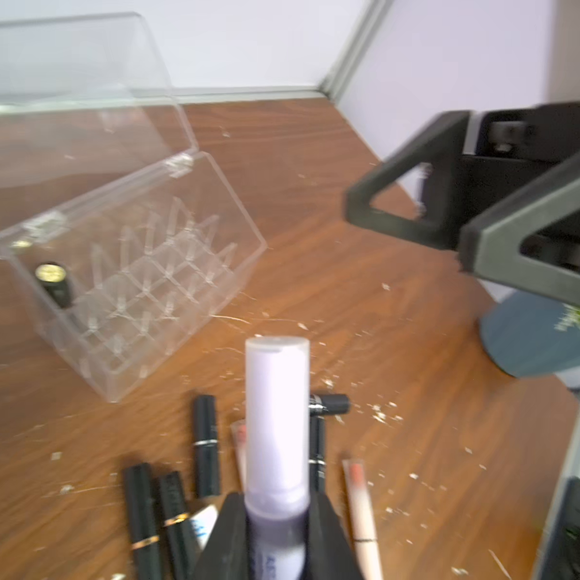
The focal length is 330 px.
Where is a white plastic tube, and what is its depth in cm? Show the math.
Position in the image: (277, 496)
Edges: (246, 458), (307, 458)
Size in the image = 307 - 246 = 61 px
Actual size ≈ 1.5 cm
Distance = focal length × actual size / size in the image = 330 × 1.5 / 61 = 8.1 cm
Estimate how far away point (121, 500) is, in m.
0.245
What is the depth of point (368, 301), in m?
0.444
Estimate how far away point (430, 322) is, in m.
0.478
